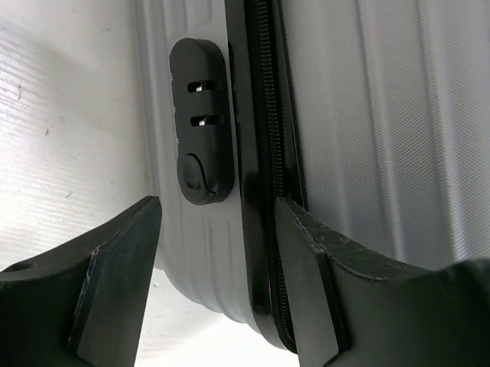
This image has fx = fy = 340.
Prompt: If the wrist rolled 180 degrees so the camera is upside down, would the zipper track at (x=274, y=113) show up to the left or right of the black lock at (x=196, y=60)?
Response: left

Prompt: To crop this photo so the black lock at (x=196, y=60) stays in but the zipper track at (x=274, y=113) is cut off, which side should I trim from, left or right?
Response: right

